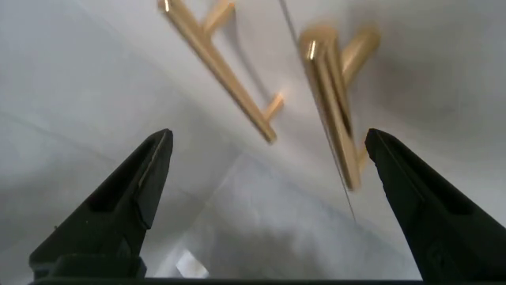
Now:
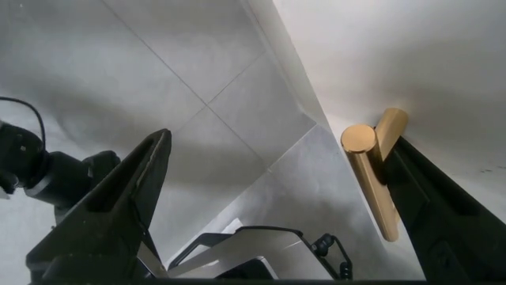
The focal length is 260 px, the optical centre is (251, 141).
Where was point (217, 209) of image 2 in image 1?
[159, 259]
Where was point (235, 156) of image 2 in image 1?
[165, 202]
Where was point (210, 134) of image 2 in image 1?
hidden
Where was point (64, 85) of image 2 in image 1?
out of view
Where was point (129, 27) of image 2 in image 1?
out of view
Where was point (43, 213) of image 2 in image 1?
out of view
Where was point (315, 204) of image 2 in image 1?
[257, 235]
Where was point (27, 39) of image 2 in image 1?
out of view
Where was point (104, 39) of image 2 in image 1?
out of view
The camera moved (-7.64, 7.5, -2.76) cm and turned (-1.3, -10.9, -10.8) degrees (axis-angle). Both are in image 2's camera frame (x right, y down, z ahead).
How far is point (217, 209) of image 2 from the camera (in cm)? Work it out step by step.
Match in image 1: (159, 259)
Lens distortion: small
Without the rotation = (159, 259) rotated by (1.3, 10.9, 10.8) degrees = (194, 232)
Shift in x = 194 - 217 = -23 px
Pixels from centre = 194 - 251 = -57 px
Depth = (focal length × move right - pixels from centre × move ahead) / shift = (260 × (-7.64) - (-57) × (-2.76)) / (-23) = (-1986.4 - 157.32) / (-23) = -2143.72 / (-23) = 93.2 cm
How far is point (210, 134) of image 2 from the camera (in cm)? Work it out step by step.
Match in image 1: hidden, so can't triangulate
Depth ≈ 71.5 cm
